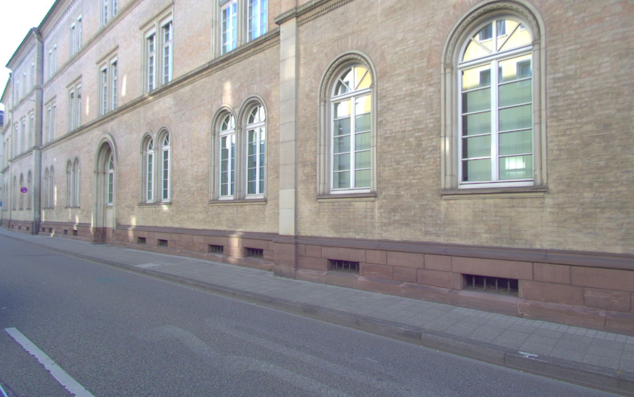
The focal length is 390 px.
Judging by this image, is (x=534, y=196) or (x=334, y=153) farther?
(x=334, y=153)

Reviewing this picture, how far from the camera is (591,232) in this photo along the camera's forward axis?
505 cm

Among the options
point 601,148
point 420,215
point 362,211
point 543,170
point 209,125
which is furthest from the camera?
point 209,125

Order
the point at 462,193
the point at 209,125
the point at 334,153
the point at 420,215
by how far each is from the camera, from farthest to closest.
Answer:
1. the point at 209,125
2. the point at 334,153
3. the point at 420,215
4. the point at 462,193

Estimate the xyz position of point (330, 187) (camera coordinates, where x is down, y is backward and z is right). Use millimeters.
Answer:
(-233, -8422, 286)

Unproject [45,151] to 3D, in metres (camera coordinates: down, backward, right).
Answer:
(-3.13, -26.81, -18.59)

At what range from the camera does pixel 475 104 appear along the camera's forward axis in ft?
22.4

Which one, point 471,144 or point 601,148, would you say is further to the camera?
point 471,144

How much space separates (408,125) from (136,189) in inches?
500

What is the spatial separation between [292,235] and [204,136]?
17.6 ft

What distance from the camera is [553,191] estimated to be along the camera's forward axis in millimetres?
5344

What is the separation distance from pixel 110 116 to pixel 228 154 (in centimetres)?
960

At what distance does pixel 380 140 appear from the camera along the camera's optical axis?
736 centimetres

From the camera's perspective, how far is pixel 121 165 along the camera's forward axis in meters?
17.1

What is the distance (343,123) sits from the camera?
890cm

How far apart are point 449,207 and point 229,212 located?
6784 millimetres

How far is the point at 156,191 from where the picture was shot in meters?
14.7

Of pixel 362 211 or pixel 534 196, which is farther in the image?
pixel 362 211

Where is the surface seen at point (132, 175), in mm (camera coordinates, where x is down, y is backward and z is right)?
(-915, -16197, -7607)

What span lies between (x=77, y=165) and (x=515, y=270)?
2358 cm

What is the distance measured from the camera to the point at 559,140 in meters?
5.34

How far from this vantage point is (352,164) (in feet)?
28.5

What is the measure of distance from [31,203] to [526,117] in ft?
106
